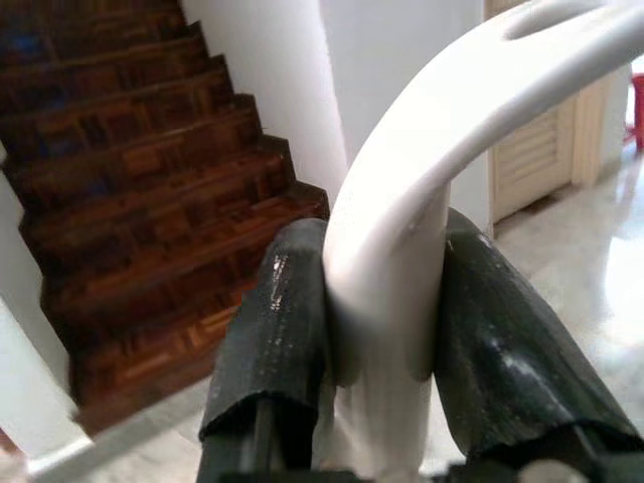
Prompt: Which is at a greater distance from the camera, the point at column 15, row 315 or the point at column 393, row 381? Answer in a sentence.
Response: The more distant is the point at column 15, row 315.

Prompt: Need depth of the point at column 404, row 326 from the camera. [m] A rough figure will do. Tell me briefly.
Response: 0.07 m, roughly.

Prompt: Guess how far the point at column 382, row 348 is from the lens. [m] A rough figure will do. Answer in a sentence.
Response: Its depth is about 0.07 m.

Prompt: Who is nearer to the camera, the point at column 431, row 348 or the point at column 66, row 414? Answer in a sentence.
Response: The point at column 431, row 348 sits closer.

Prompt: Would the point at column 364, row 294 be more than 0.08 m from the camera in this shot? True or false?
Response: false

